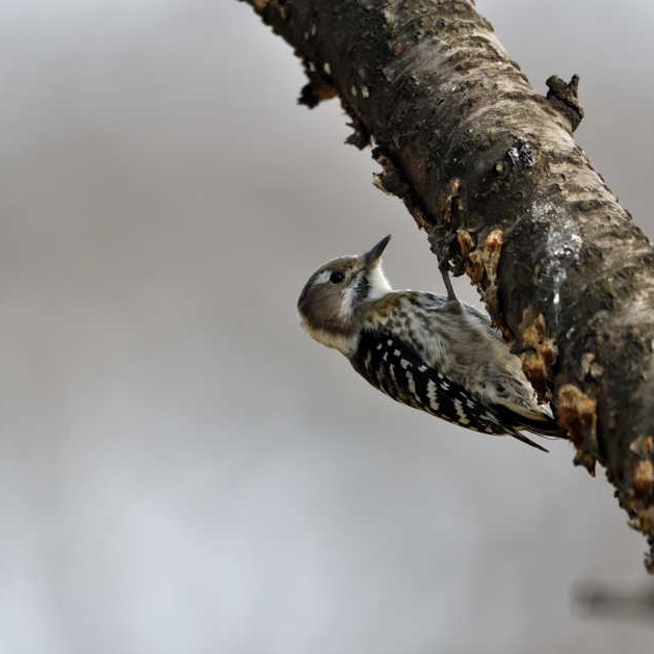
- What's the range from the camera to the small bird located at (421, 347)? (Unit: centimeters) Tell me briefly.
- Around 57.4cm.
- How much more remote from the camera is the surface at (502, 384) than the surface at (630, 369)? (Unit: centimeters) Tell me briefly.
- Estimated 22.5cm.
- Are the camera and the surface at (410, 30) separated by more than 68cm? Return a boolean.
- false
